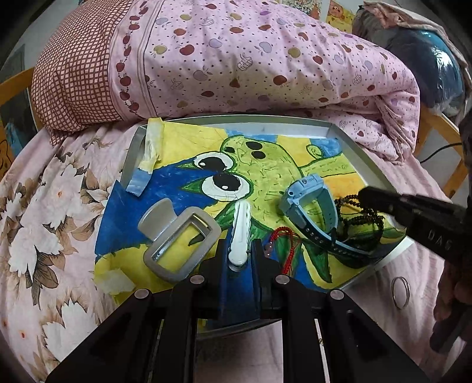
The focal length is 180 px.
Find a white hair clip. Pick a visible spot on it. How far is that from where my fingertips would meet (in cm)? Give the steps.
Where the fingertips would meet: at (236, 246), depth ≈ 13.1 cm
White hair clip: at (241, 227), depth ≈ 13.0 cm
Ahead = object depth − fingertip depth = 13.0 − 13.1 = -0.1 cm
Right of the fingertips ≈ 0.4 cm
Down from the fingertips ≈ -1.4 cm
Total distance = √(ahead² + right² + down²) = √((-0.1)² + 0.4² + (-1.4)²) = 1.5 cm
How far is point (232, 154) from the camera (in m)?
0.246
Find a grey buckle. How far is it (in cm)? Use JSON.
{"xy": [183, 241], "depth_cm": 15.7}
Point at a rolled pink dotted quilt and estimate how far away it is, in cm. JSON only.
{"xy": [236, 65], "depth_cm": 20.1}
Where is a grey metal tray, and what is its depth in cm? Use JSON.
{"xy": [134, 150], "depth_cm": 19.1}
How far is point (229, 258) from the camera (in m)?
0.112
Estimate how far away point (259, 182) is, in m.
0.217
